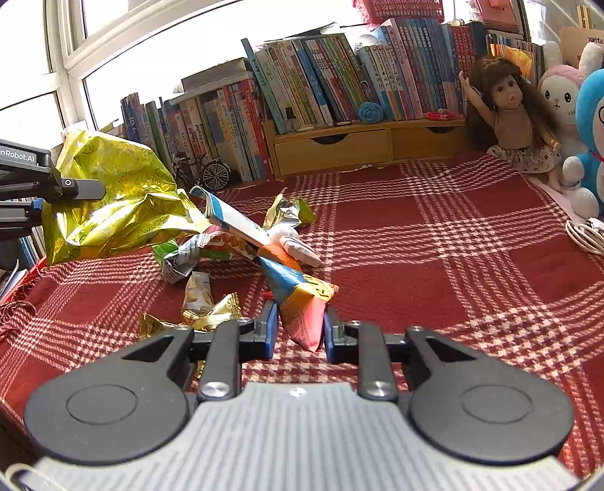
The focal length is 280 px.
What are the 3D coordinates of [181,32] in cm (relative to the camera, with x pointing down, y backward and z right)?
(-61.6, -61.0, -34.9)

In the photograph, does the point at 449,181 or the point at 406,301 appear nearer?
the point at 406,301

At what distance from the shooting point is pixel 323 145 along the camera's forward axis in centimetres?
55.2

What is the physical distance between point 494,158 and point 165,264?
53.2 cm

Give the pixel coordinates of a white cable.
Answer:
[589, 234]

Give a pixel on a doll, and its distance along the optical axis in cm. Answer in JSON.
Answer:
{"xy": [517, 117], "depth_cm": 35.9}

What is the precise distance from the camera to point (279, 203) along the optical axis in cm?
39.5

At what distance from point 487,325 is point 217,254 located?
292 mm

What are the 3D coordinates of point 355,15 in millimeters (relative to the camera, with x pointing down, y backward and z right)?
(-572, -536, 142)

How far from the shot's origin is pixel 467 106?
0.44 meters

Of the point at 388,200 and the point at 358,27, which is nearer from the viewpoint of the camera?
the point at 388,200

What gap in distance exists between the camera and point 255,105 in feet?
1.75

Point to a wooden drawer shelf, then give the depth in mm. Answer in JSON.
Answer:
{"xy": [340, 147], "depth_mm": 549}

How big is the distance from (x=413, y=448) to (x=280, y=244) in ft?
0.87

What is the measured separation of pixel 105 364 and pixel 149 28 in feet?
3.12

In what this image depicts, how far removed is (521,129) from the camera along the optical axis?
0.36 metres

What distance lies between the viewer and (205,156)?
2.037ft

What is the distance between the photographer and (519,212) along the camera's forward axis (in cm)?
29.4

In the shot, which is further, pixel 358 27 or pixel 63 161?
pixel 358 27

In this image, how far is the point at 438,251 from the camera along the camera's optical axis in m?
0.28
